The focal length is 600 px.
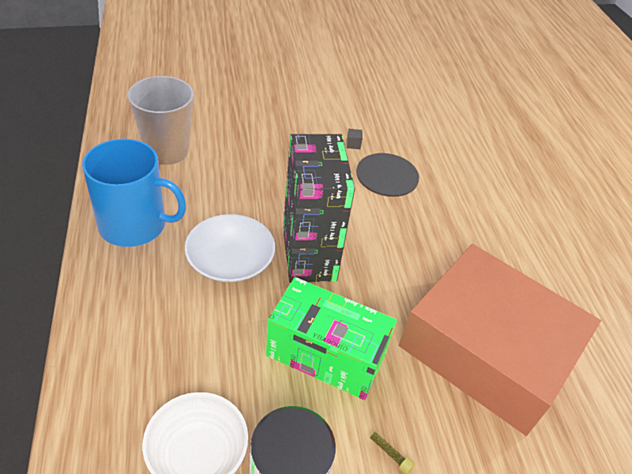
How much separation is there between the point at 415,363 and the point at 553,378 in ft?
0.505

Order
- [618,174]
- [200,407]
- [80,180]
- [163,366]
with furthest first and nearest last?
[618,174], [80,180], [163,366], [200,407]

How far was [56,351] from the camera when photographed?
0.681 m

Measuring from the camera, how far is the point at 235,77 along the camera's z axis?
1.088 m

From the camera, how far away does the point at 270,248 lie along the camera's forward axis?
0.786 metres

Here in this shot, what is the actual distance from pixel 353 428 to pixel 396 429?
1.88 inches

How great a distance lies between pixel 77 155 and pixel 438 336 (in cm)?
193.1

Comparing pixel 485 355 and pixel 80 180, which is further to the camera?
pixel 80 180

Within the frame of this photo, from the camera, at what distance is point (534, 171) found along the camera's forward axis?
985 mm

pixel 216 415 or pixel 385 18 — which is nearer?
pixel 216 415

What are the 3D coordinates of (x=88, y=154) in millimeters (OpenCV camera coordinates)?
(-282, -103, 751)

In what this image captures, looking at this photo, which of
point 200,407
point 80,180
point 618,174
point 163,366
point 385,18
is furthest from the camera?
point 385,18

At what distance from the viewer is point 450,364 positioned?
68.3 centimetres

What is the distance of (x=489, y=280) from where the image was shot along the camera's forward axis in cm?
71.9

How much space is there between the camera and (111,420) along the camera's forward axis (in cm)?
63.3

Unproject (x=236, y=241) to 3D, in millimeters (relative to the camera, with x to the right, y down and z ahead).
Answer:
(-107, 6, 814)

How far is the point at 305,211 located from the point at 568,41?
3.015ft

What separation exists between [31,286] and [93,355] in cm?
130.1

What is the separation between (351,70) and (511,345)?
66.5cm

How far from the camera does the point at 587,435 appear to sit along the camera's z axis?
0.673 meters

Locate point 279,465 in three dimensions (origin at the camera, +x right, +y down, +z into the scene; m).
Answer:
(-0.031, 0.192, 0.506)

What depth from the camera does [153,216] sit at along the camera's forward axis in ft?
2.570
